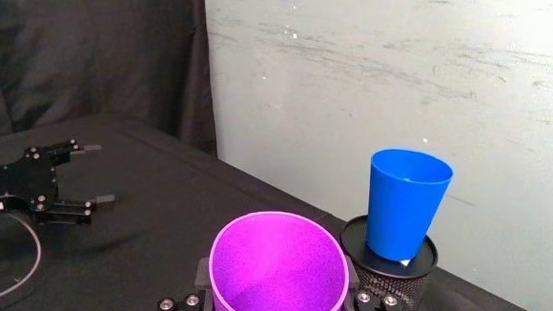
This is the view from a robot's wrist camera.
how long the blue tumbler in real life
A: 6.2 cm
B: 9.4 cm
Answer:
B: 9.4 cm
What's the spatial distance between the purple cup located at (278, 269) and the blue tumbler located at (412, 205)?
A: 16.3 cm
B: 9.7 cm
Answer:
A: 16.3 cm
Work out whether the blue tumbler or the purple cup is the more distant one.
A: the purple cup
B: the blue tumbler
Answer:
B: the blue tumbler
